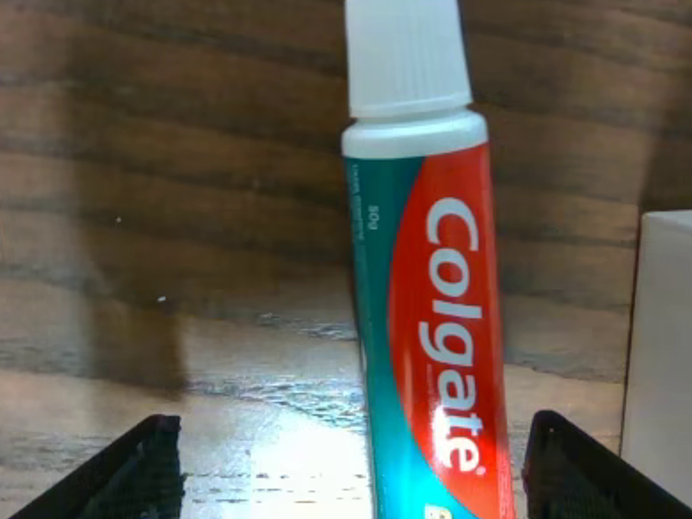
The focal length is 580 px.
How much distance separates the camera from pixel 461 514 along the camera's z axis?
0.099m

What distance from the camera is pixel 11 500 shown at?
109 mm

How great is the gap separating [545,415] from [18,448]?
0.094 metres

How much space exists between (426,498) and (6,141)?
91 millimetres

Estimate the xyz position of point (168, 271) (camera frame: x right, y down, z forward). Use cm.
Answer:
(-3.1, 0.2, 10.1)

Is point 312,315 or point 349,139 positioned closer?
point 349,139

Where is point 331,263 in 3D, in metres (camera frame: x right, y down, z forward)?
(-0.003, 0.001, 0.103)

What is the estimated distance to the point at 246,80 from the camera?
0.094m

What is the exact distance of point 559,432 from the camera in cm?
8.5

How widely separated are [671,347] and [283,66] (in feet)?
0.271

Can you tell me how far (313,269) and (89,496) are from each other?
0.164 ft

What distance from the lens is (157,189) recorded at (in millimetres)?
97

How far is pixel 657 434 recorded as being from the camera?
10.7cm

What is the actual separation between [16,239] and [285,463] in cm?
6.3

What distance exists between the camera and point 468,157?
3.19 inches

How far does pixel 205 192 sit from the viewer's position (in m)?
0.098

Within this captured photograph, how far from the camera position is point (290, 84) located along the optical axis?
0.311ft

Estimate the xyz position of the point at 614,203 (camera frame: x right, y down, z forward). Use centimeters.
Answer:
(4.9, -1.0, 10.6)

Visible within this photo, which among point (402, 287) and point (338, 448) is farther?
point (338, 448)

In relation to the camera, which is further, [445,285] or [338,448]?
[338,448]

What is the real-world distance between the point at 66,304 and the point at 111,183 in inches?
0.91
